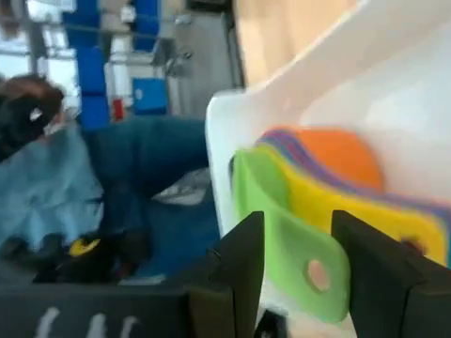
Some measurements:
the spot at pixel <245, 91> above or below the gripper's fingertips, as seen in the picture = above
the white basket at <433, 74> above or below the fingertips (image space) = above
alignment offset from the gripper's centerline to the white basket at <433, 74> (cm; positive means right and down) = 7.3, -4.8
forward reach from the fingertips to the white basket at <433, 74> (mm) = 63
